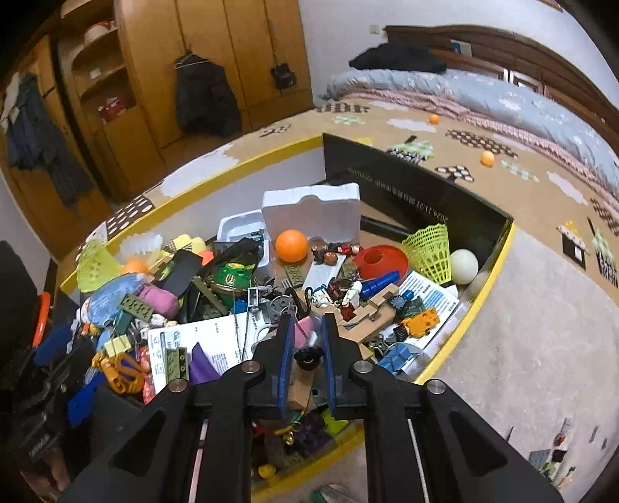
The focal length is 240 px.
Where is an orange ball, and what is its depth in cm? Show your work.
Location: (291, 245)
Opposite edges: (274, 246), (307, 246)
Apparent size = 307 - 274 = 33 px
Actual size ≈ 3.8 cm
Distance = focal length · actual size / apparent size = 240 · 3.8 / 33 = 27.6 cm
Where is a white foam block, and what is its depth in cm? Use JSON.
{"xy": [313, 213], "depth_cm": 26.7}
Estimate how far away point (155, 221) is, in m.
0.277
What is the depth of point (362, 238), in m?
0.308
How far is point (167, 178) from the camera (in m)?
0.608
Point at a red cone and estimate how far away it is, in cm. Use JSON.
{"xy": [381, 261], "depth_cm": 23.5}
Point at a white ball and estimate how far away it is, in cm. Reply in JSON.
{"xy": [463, 266], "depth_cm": 21.6}
